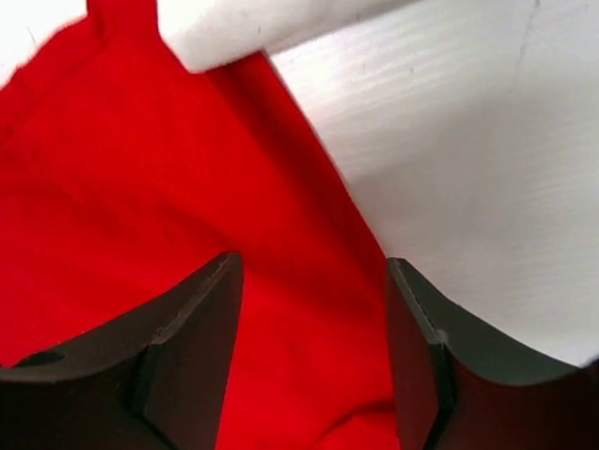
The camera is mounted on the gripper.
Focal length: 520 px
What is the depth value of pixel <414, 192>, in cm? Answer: The z-distance from the camera to pixel <414, 192> is 18.3 centimetres.
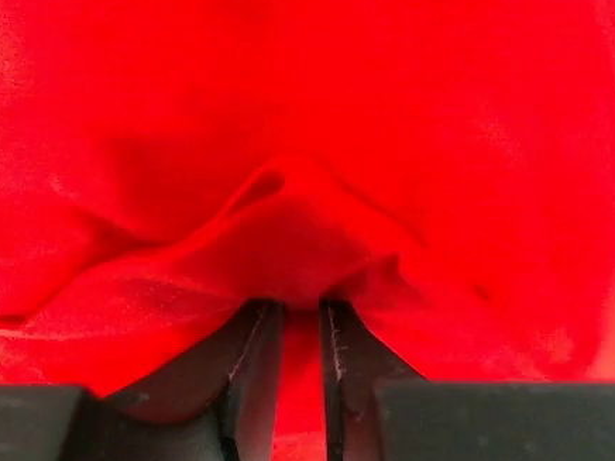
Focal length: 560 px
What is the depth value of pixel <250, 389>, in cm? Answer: The z-distance from the camera to pixel <250, 389> is 9.0 centimetres.
